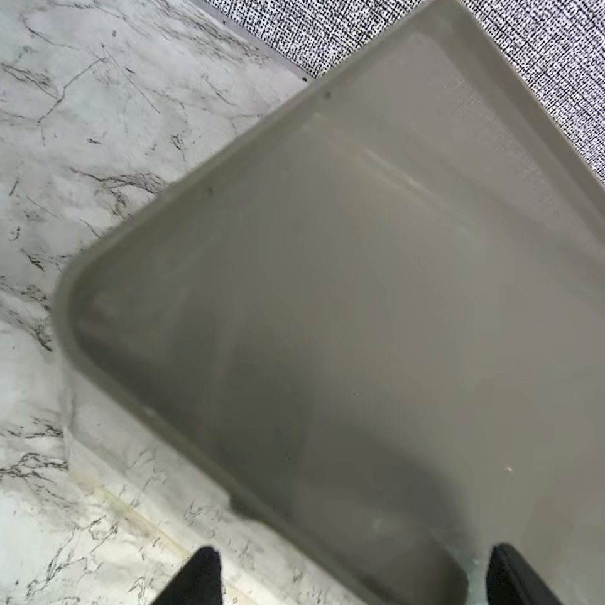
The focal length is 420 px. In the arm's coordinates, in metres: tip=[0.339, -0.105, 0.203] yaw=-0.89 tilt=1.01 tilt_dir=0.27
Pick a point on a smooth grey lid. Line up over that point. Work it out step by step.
Smooth grey lid: at (385, 315)
Going straight down, the gripper lands at: (342, 561)
Gap right in the picture ≈ 0.006 m
Gap up in the picture ≈ 0.053 m
Picture right, in the arm's axes = (cos(yaw), sin(yaw)) = (cos(-0.89), sin(-0.89)) = (0.629, -0.777)
Picture up, in the arm's axes = (-sin(yaw), cos(yaw)) = (0.777, 0.629)
Move = gap right × picture right + gap up × picture up = 0.006 × (0.629, -0.777) + 0.053 × (0.777, 0.629) = (0.045, 0.029) m
Target = tip + move = (0.339, -0.105) + (0.045, 0.029) = (0.384, -0.076) m
Length of the move = √(0.045² + 0.029²) = 0.054 m
Lined up before the move (within 0.02 m)? 0.054 ≥ 0.02, so no
